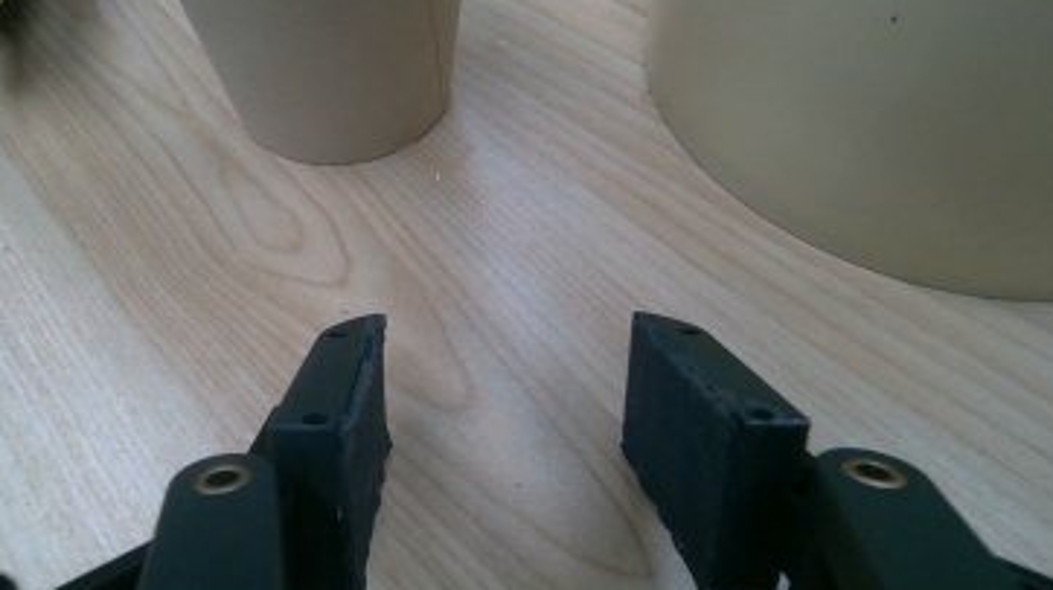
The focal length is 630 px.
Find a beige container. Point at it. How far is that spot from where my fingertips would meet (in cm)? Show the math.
Where the fingertips would meet: pixel (502, 356), depth ~ 11.2 cm
Beige container: pixel (327, 42), depth ~ 11.6 cm
Ahead = object depth - fingertip depth = 11.6 - 11.2 = 0.4 cm
Right of the fingertips ~ -3.2 cm
Down from the fingertips ~ -5.8 cm
Total distance = sqrt(ahead**2 + right**2 + down**2) = sqrt(0.4**2 + (-3.2)**2 + (-5.8)**2) = 6.6 cm
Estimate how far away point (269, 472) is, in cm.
6.3
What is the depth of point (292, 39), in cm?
11.5
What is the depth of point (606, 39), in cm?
16.9
